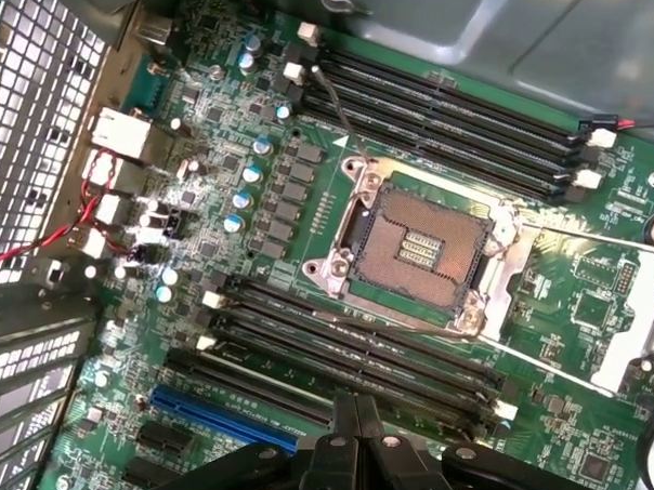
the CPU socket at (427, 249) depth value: 21.7 centimeters.
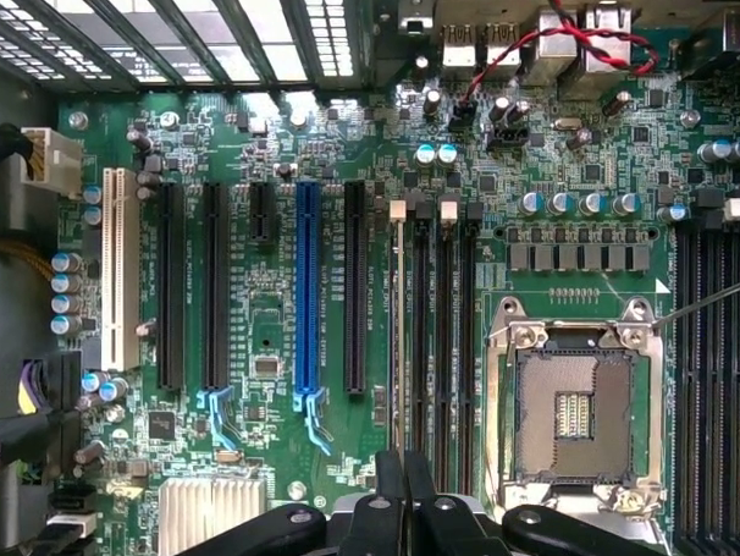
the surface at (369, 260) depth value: 21.3 centimeters.
